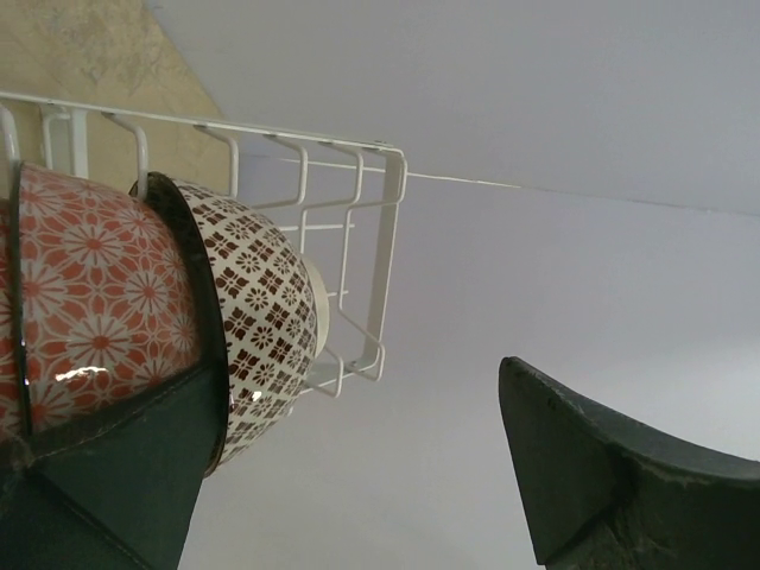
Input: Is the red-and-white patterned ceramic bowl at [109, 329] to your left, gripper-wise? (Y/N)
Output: Y.
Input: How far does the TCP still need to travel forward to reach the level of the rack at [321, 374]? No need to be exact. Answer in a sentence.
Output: The forward offset of the rack at [321, 374] from the gripper's fingertips along the approach axis is 9 cm.
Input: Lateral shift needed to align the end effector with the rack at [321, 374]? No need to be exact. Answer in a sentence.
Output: For the fingers to line up with the rack at [321, 374], the hand should shift 3 cm left.
